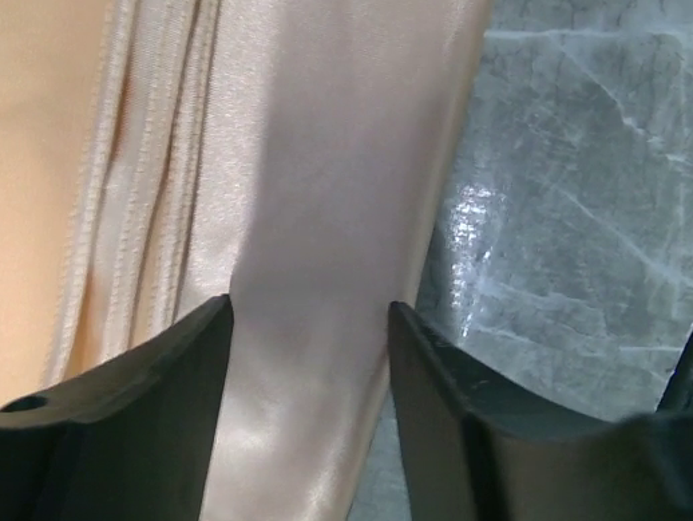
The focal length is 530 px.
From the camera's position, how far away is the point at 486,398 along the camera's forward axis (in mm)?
82

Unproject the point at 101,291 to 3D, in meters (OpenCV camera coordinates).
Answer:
(-0.075, 0.009, 0.157)

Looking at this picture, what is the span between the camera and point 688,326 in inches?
6.13

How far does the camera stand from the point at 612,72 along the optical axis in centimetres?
13.7

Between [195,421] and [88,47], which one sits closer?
[195,421]

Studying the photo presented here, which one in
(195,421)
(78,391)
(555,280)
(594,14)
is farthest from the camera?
(555,280)

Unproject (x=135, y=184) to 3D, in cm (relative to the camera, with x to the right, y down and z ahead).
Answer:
(-6.0, -2.2, 14.6)

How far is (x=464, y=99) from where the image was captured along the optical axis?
0.140 meters

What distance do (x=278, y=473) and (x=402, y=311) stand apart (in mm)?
76

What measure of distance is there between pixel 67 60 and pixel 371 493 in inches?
6.42

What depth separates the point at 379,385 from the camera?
0.164 m

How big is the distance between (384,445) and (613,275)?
3.47 inches

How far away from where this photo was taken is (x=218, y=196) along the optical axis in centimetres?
14.7

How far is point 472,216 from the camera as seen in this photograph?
15.0 cm

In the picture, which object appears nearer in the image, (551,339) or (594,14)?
(594,14)

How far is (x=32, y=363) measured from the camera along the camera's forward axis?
0.165 metres

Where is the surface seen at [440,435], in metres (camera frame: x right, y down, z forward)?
(0.014, 0.025, 0.077)

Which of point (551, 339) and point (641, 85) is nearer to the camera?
point (641, 85)

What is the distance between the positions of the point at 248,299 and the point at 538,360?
0.090 metres

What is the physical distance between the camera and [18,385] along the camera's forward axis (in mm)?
169

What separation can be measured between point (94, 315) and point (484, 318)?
0.392ft

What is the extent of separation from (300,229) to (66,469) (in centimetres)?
10.0

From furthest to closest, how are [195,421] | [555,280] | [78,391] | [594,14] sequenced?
[555,280] → [594,14] → [195,421] → [78,391]
